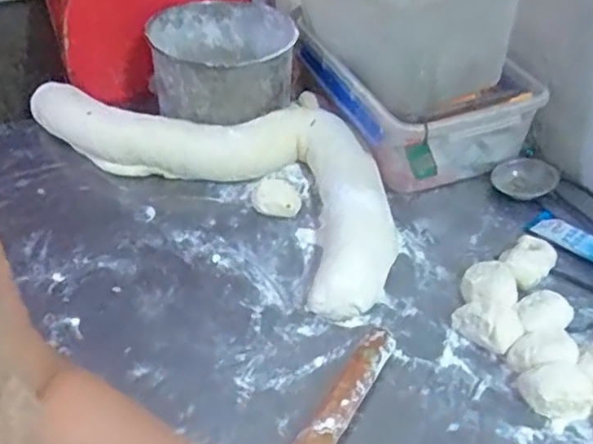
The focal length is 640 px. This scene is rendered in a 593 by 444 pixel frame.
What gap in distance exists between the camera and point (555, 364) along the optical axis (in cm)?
62.7

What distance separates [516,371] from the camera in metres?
0.654

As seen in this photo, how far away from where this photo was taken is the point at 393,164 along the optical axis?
32.93 inches

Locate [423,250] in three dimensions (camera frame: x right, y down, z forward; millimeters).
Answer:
(165, 37, 828)

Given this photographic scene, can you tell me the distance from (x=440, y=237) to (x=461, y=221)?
0.135 ft

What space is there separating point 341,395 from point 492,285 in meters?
0.234

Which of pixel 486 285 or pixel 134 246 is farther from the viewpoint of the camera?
pixel 134 246

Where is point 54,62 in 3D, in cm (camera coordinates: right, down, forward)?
(-38.4, -25.4, 103.3)

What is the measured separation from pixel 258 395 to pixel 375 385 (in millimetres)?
119

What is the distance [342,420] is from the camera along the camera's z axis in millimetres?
583

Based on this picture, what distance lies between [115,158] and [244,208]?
0.204 meters

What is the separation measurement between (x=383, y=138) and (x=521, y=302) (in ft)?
0.912

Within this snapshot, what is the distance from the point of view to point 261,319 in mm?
711

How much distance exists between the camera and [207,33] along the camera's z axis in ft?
3.200

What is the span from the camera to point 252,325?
703mm

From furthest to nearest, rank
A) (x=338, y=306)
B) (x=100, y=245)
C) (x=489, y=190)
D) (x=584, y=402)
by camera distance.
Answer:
1. (x=489, y=190)
2. (x=100, y=245)
3. (x=338, y=306)
4. (x=584, y=402)

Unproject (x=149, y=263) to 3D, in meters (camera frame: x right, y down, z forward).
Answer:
(-0.177, 0.051, 0.772)

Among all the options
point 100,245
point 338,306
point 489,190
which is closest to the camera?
point 338,306

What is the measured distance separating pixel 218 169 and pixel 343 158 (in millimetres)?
172

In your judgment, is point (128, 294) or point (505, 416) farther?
point (128, 294)

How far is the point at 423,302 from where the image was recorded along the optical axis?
2.438ft

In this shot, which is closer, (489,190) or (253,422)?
(253,422)

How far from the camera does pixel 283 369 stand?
2.159ft
